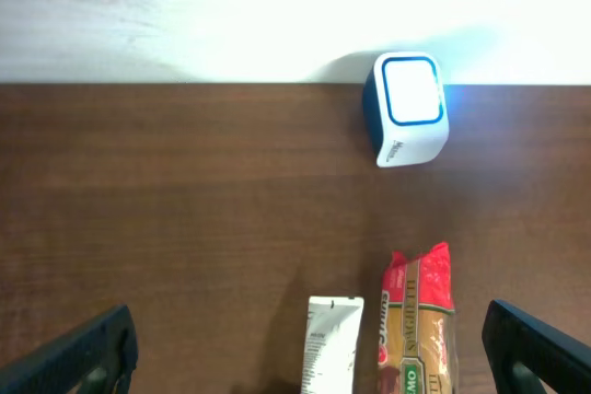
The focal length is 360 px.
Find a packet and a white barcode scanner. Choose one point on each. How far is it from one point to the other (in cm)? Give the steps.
Packet: at (416, 326), depth: about 34.7 cm
White barcode scanner: at (404, 105), depth: about 44.1 cm
Gap in the image plane: about 24.1 cm
Depth gap = 44.1 - 34.7 = 9.4 cm
Straight-line distance = sqrt(gap in the image plane^2 + depth gap^2) = sqrt(24.1^2 + 9.4^2) = 25.9 cm
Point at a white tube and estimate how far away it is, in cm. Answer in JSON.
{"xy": [334, 311], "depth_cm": 34.1}
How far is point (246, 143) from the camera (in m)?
0.465
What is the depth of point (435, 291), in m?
0.358
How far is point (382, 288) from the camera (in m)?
0.415
